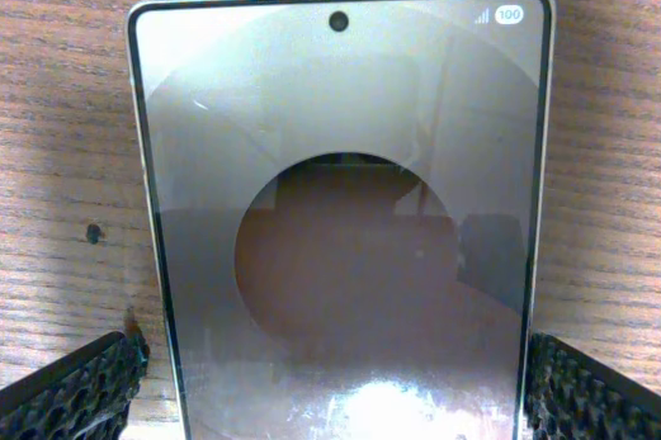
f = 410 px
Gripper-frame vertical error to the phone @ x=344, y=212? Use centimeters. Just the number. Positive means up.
3.4
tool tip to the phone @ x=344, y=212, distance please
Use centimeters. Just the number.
3.5
